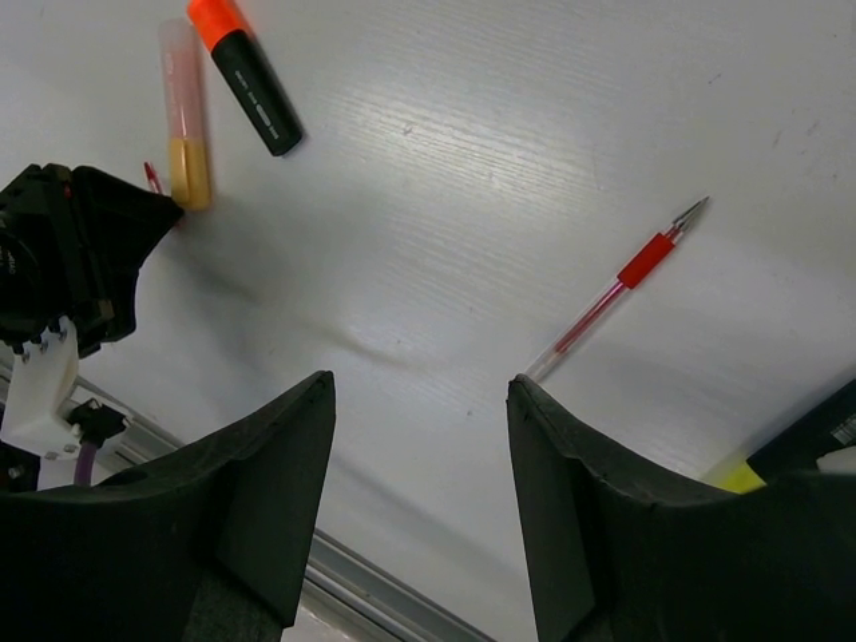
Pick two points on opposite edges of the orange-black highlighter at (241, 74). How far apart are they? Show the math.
Actual span ~ 2.6 cm
Edge pixels: (228, 82), (265, 61)
Span in pixels = sqrt((265 - 228)**2 + (82 - 61)**2) = 43 px
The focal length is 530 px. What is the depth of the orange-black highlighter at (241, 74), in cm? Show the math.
Depth = focal length * actual span / span in pixels = 530 * 2.6 / 43 = 32.0 cm
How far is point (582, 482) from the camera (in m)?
0.075
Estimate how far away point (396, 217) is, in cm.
30.7
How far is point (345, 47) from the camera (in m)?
0.300
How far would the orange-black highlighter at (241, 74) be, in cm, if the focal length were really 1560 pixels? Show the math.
Depth = focal length * actual span / span in pixels = 1560 * 2.6 / 43 = 94.3 cm
